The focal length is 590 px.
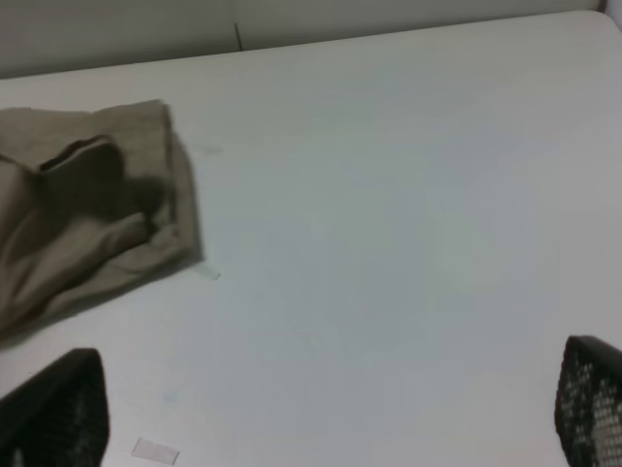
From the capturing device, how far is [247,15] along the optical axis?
2.247 ft

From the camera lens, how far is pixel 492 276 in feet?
1.481

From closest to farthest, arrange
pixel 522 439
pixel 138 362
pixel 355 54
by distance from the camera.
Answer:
1. pixel 522 439
2. pixel 138 362
3. pixel 355 54

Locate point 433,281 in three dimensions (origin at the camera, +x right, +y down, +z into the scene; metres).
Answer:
(0.092, 0.037, 0.453)

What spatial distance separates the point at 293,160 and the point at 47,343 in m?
0.259

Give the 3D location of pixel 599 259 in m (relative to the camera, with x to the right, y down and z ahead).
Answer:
(0.217, 0.019, 0.454)

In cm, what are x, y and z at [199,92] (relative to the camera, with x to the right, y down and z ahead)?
(-12.1, -15.1, 63.7)

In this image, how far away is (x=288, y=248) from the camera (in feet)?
1.597

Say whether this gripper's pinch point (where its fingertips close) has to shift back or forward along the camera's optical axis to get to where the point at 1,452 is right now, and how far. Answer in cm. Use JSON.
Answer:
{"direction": "back", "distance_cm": 2.8}

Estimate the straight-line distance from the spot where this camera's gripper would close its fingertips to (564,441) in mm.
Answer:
50

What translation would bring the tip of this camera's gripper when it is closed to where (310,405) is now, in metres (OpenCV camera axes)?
(-0.004, 0.085, 0.277)

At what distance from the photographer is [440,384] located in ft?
1.308

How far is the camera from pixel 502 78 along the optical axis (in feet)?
1.996

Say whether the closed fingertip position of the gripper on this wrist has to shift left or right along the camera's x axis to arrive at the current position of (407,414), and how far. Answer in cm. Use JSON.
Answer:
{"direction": "right", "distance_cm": 5.9}

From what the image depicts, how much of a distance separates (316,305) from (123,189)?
20.1 centimetres

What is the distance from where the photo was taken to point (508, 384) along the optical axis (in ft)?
1.294

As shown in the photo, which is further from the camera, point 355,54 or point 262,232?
point 355,54

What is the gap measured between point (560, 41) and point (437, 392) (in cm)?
43.7

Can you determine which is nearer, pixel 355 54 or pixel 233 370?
pixel 233 370

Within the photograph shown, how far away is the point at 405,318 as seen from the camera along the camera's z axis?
0.434 metres

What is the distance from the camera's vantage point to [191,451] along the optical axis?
384 millimetres

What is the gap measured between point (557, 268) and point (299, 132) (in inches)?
10.53

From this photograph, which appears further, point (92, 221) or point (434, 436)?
point (92, 221)

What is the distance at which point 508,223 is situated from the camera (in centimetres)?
48.4

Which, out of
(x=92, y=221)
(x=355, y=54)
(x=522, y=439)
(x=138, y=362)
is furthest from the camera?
(x=355, y=54)

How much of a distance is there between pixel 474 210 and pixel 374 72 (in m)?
0.218

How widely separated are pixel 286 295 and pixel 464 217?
0.162 meters
